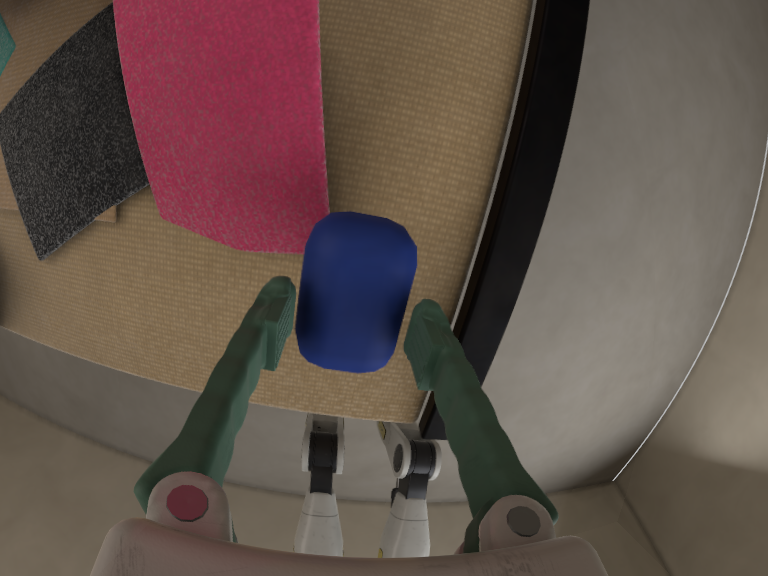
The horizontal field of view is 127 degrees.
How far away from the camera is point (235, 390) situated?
0.095 meters

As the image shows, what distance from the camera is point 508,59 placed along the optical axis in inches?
8.15

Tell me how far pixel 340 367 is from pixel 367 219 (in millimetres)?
80

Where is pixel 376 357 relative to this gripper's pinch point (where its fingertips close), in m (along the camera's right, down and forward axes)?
(0.012, 0.022, 0.007)

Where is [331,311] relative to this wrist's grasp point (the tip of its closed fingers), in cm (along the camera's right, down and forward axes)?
(-0.9, -0.4, -0.7)

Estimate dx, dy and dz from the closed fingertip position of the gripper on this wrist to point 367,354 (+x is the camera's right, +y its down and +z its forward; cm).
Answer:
(0.8, 2.0, 0.5)

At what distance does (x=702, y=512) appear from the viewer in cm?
103.9

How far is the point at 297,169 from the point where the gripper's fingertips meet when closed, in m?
0.101

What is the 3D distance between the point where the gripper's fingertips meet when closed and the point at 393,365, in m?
0.140

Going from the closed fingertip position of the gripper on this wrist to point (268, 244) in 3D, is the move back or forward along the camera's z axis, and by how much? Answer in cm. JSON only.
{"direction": "forward", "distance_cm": 6.9}

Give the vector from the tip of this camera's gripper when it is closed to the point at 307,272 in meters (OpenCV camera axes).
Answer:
(-0.022, -0.023, -0.007)

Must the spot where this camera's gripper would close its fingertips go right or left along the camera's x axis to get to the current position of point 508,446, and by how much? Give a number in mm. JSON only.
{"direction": "right", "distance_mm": 55}

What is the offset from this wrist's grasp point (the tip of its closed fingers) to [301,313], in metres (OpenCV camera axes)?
(-0.027, -0.002, 0.002)

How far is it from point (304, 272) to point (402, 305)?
0.053 m

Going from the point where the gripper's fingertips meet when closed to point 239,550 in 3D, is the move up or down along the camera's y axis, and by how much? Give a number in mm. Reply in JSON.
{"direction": "down", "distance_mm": 28}

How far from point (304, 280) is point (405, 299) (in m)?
0.053

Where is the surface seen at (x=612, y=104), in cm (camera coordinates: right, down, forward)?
(77.9, -62.6, 88.1)

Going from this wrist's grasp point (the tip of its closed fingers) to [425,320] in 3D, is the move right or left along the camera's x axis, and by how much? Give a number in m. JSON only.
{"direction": "right", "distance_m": 0.036}

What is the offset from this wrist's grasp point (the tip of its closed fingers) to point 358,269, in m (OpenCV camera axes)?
(0.005, -0.024, -0.015)

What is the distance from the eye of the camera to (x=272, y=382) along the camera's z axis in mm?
300
